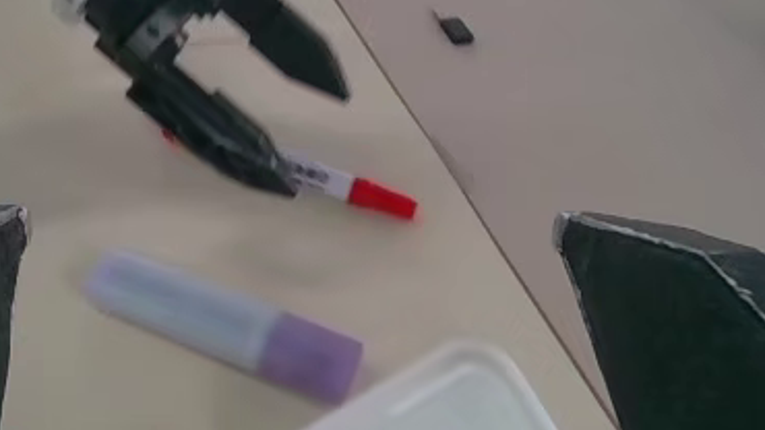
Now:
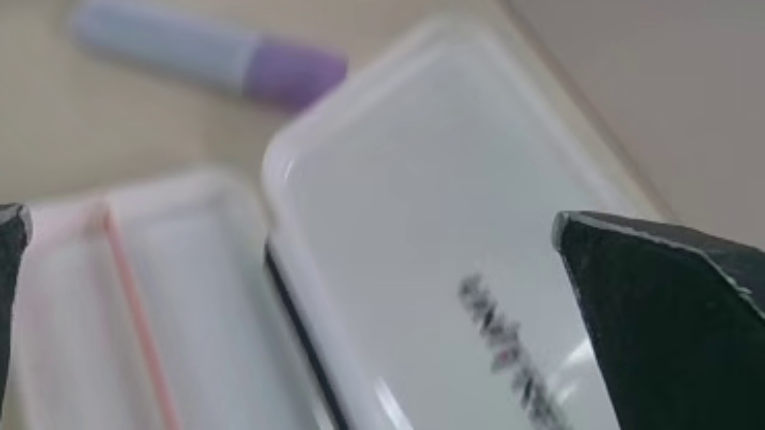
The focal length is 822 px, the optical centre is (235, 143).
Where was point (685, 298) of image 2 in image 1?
on the gripper
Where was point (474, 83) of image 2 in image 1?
[497, 413]
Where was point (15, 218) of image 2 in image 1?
on the gripper
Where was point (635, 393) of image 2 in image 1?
on the gripper
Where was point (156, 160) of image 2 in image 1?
out of view
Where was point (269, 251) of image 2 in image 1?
out of view
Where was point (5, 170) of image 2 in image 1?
out of view
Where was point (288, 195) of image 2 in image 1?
out of view
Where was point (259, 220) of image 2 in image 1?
out of view
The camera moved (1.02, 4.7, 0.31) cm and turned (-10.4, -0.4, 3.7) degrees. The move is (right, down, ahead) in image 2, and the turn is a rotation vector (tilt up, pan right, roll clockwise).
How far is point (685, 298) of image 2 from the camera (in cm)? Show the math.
In image 1: it moves with the camera, so can't triangulate
Depth by eye ≈ 7.7 cm
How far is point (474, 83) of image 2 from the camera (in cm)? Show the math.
In image 1: (497, 413)
Lens distortion: small
With the camera's turn undone = (497, 413) rotated by (10.4, 0.4, -3.7) degrees = (504, 239)
Disparity in y = 239 − 83 = 156 px
Pixels from centre = 239 − 143 = 96 px
Depth = (focal length × move down − pixels from centre × move ahead) / disparity = (822 × 4.7 − 96 × 0.31) / 156 = (3863.4 − 29.76) / 156 = 3833.64 / 156 = 24.6 cm
